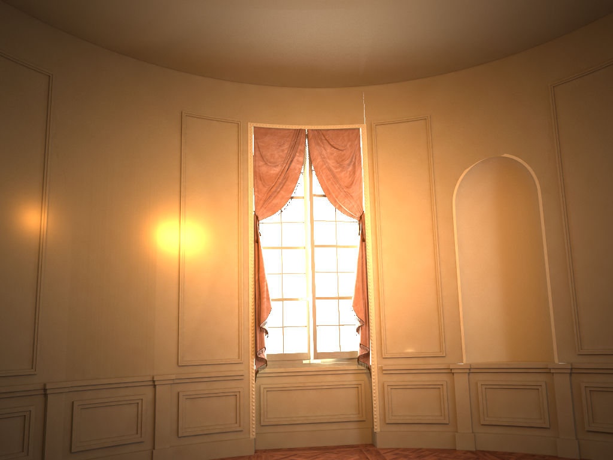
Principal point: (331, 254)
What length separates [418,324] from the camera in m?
5.98

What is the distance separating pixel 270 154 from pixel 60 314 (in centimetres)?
287

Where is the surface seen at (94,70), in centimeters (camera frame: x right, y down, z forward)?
(-242, -187, 542)

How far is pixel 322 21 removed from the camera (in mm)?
5200

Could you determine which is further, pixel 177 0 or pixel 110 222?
pixel 110 222

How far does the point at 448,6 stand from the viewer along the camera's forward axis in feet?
16.5

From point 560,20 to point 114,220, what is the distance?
16.1 ft

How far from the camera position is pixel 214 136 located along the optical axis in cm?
613

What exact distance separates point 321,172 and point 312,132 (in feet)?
1.73

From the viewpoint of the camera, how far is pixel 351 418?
20.1ft

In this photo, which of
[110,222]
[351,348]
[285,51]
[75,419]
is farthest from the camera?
[351,348]

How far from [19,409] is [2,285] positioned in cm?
105

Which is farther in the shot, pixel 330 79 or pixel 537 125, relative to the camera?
pixel 330 79

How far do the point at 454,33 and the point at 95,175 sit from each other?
12.9ft

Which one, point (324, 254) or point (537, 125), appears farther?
point (324, 254)

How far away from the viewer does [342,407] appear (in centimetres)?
615

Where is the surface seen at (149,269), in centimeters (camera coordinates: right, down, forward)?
(-189, 15, 552)

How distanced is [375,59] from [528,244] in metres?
2.69

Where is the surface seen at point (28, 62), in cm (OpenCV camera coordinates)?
(-278, -176, 487)

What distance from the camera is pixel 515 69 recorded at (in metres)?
5.89

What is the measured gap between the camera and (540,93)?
569 centimetres

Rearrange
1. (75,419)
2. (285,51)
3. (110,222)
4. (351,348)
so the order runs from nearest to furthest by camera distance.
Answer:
(75,419)
(110,222)
(285,51)
(351,348)

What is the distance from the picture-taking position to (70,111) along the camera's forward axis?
5.18 meters
